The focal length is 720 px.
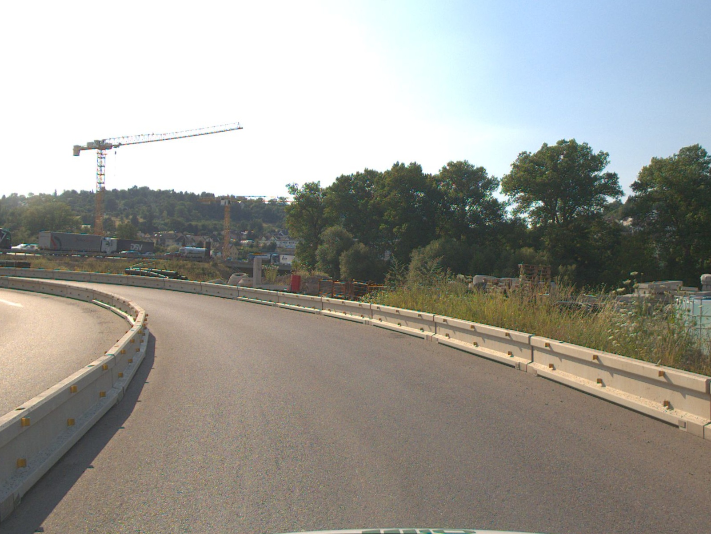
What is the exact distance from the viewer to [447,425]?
22.1 ft

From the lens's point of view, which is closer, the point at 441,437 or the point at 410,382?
the point at 441,437

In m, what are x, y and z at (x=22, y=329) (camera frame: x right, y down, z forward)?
(-8.05, 1.45, 17.65)

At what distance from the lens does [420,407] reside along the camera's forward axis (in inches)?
304

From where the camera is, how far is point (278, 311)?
23.2m

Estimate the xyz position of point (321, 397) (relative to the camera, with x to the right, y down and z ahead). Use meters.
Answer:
(-0.39, 1.43, 8.29)

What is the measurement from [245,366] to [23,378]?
9.96ft

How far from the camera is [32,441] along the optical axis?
5.20 metres

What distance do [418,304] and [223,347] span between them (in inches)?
209

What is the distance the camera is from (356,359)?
38.2 feet

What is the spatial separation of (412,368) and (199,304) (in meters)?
16.8

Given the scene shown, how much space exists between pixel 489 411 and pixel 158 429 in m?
3.31

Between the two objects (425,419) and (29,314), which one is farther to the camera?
(29,314)

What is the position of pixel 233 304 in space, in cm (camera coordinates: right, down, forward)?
(-442, 130, 2630)

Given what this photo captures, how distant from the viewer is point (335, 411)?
7554 mm

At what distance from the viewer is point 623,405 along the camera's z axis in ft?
25.2

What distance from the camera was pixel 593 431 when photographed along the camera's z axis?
6521 mm

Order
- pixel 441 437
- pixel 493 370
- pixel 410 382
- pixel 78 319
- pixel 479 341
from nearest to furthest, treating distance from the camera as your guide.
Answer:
pixel 441 437 < pixel 410 382 < pixel 493 370 < pixel 479 341 < pixel 78 319

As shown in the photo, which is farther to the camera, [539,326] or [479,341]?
[479,341]

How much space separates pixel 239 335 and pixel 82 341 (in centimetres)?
314

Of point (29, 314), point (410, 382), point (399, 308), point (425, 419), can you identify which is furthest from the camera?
point (29, 314)

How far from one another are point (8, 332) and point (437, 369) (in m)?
11.3

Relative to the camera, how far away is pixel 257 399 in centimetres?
822
